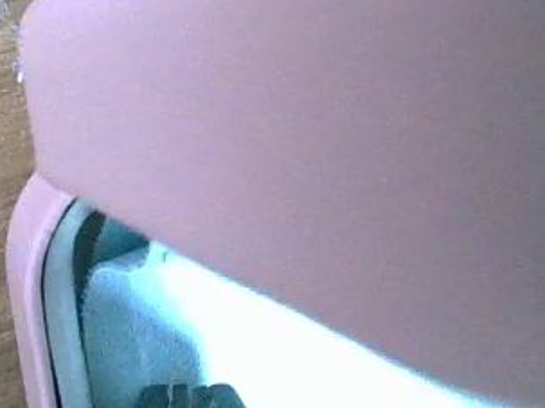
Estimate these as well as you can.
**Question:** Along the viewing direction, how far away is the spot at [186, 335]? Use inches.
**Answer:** Estimated at 4 in.

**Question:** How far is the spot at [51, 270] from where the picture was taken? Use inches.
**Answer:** 3 in or so.

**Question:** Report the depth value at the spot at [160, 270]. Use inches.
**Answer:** Roughly 3 in from the viewpoint.

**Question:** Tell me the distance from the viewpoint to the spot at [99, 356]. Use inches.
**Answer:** 3 in, roughly.

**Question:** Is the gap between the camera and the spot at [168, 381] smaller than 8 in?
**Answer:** Yes.

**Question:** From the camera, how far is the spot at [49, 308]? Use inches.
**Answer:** Roughly 3 in.

